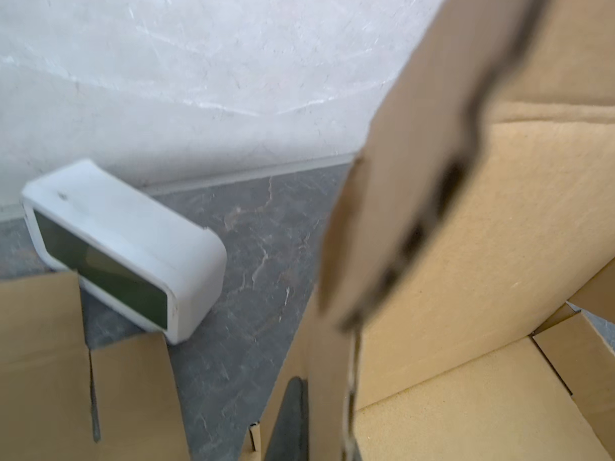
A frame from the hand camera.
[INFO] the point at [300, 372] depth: 0.092 metres
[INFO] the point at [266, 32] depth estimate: 0.339 metres
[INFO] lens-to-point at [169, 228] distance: 0.229 metres
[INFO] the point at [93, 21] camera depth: 0.258 metres
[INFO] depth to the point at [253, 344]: 0.274 metres
